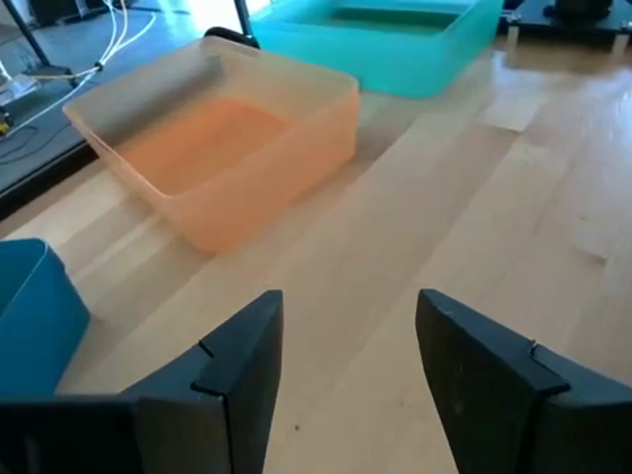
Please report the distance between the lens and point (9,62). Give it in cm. 321.8 cm.
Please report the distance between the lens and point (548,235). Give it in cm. 29.5 cm.
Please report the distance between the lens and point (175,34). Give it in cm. 344.0 cm.
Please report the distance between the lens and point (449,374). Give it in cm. 8.5 cm.
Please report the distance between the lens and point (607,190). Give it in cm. 31.5 cm.
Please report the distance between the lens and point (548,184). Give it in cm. 32.9 cm.
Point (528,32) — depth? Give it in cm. 49.3 cm.
